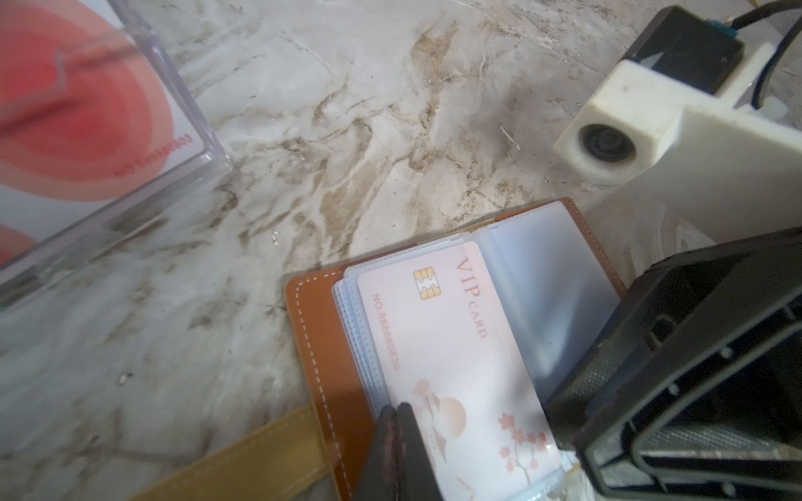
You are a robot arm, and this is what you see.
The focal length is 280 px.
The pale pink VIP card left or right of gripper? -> right
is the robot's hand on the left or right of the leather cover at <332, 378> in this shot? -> right
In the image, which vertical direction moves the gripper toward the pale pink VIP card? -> up
